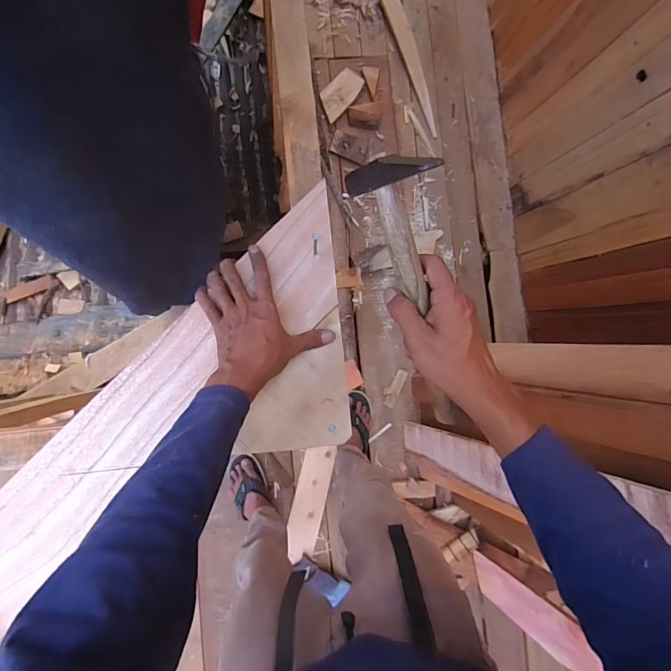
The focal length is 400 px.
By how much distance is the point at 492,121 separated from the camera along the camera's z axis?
4.328ft

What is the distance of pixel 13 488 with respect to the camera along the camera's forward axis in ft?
1.418

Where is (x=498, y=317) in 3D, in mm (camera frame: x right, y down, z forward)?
(520, -63, 1326)

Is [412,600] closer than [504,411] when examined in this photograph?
No

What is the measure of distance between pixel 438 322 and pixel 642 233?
85.4 centimetres

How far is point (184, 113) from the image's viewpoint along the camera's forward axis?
51.6cm

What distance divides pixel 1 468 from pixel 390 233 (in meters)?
0.515

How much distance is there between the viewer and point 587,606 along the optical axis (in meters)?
0.310

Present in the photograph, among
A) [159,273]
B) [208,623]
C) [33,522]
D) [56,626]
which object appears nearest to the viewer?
[56,626]

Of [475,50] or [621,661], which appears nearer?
[621,661]

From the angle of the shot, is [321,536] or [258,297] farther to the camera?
[321,536]

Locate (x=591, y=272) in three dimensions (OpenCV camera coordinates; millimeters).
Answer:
(656, -166, 1069)

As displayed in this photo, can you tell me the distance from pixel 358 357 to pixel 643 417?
73.2 centimetres

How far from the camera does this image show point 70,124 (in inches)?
14.34

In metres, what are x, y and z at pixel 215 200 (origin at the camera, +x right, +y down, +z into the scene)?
(-0.253, -0.283, 0.807)

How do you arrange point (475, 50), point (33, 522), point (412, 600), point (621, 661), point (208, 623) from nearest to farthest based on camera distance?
point (621, 661) < point (33, 522) < point (412, 600) < point (208, 623) < point (475, 50)

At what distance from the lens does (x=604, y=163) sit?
0.990m

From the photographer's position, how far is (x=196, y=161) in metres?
0.627

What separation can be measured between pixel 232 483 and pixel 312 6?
1511 mm

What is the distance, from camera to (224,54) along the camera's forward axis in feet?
5.584

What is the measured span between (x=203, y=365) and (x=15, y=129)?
0.912ft

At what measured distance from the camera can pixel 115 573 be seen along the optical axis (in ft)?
0.866

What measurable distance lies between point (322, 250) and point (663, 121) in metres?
0.850
